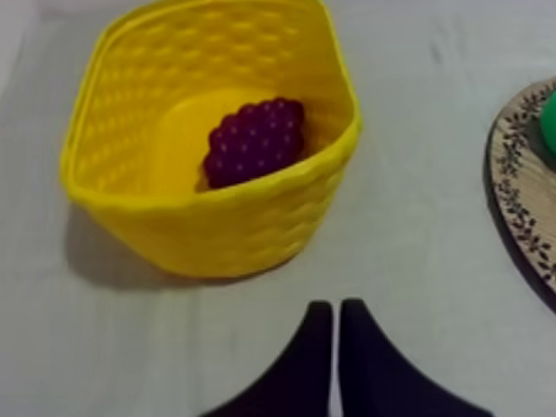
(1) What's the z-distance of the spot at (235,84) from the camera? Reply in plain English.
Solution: Around 18.0 inches.
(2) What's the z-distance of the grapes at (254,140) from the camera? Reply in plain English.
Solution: Around 14.0 inches.
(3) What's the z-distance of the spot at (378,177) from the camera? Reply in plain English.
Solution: Around 15.3 inches.
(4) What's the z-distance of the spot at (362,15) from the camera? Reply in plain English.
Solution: Around 20.9 inches.
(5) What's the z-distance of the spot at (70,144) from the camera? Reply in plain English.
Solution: Around 11.5 inches.
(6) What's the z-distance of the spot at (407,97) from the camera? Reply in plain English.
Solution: Around 17.4 inches.
